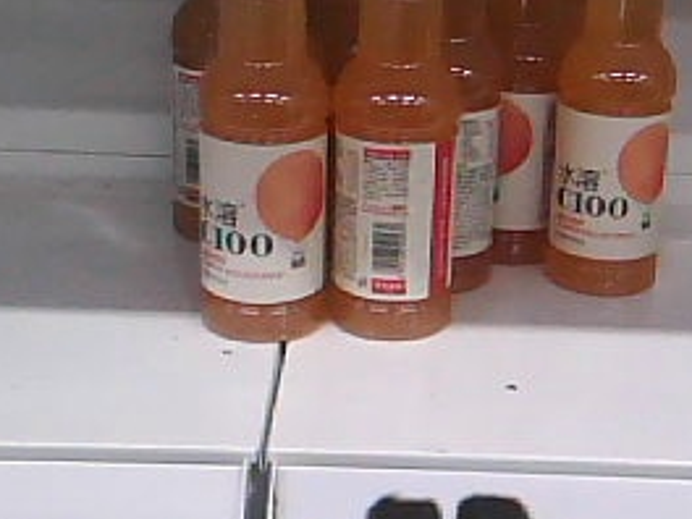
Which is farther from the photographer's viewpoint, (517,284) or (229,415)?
(517,284)

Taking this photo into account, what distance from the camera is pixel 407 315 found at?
0.654 meters

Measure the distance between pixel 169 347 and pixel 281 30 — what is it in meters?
0.166

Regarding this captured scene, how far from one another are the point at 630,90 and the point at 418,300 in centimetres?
15.9

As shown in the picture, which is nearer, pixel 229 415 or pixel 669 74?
pixel 229 415

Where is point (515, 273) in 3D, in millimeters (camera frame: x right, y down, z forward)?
(97, 8, 741)

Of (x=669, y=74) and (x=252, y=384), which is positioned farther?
(x=669, y=74)

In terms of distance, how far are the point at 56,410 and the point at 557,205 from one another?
29.4 cm

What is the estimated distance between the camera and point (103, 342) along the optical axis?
0.650 metres

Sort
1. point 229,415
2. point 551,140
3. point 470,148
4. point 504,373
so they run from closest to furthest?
point 229,415
point 504,373
point 470,148
point 551,140

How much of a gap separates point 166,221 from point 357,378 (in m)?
0.227

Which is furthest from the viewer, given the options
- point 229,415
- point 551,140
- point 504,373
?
point 551,140

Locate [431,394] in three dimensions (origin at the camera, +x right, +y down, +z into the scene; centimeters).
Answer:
(4.0, 6.4, 61.0)

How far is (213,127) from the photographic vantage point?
620 mm

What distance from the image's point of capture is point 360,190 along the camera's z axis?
0.631 metres

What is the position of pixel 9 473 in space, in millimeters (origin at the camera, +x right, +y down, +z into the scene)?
(-140, 89, 556)

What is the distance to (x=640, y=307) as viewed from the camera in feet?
2.312

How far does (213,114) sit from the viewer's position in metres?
0.621

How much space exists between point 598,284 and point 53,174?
1.217 feet

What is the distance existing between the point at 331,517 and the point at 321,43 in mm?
232

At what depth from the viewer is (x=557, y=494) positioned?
552 mm

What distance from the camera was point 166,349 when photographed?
646mm

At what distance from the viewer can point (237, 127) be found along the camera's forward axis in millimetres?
614
